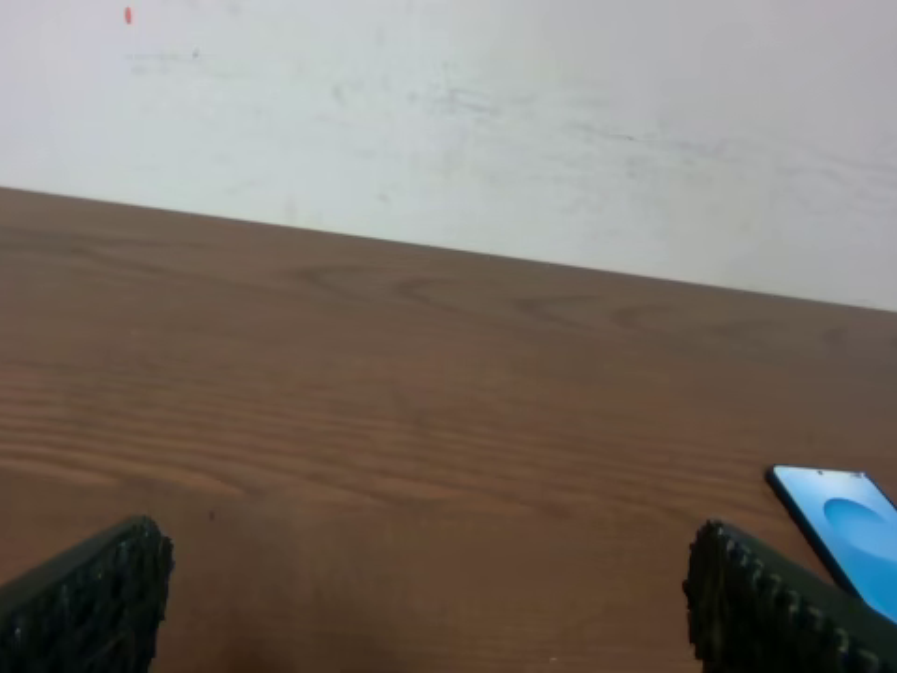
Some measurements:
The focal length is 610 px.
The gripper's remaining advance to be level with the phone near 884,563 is 17.9 cm.
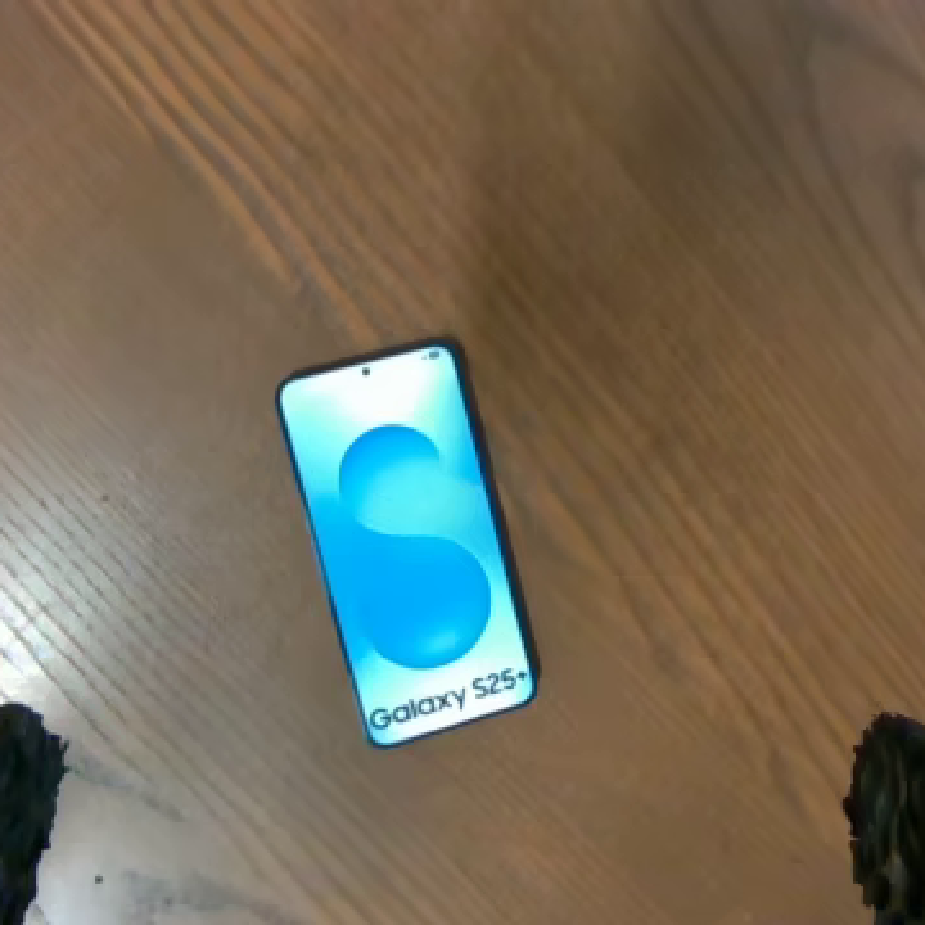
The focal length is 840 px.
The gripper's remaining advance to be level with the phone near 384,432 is 23.7 cm.
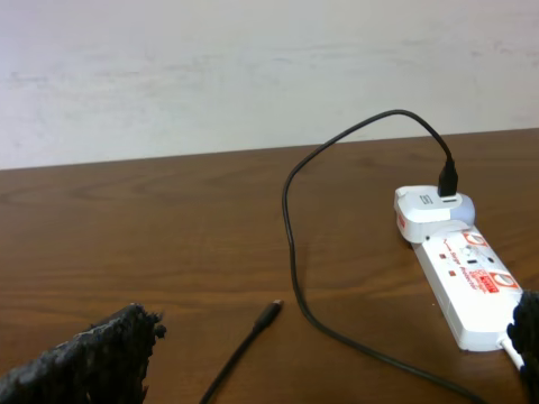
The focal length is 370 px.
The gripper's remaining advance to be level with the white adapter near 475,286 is 16.6 cm.
